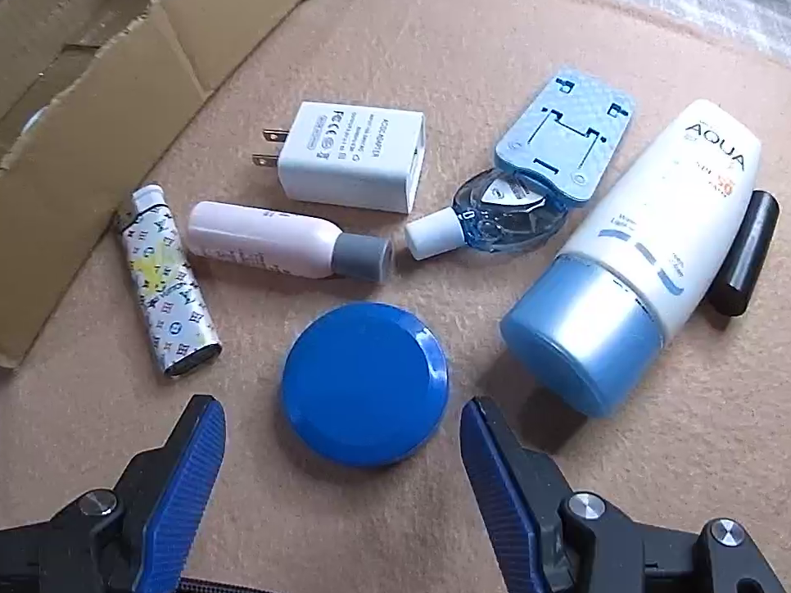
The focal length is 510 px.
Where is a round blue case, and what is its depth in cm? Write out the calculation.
Position in the image: (364, 382)
Endpoints: (280, 385), (449, 385)
Size in pixels = 449 - 280 = 169 px
Actual size ~ 5.0 cm
Depth = focal length * actual size / size in pixels = 510 * 5.0 / 169 = 15.1 cm
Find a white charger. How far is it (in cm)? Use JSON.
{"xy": [358, 157], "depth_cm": 16.9}
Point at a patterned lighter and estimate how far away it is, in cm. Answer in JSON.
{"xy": [166, 288], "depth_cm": 17.4}
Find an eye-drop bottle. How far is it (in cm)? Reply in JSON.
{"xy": [481, 219], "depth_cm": 16.1}
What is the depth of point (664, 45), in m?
0.201
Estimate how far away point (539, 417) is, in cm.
14.3
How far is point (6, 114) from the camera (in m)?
0.266
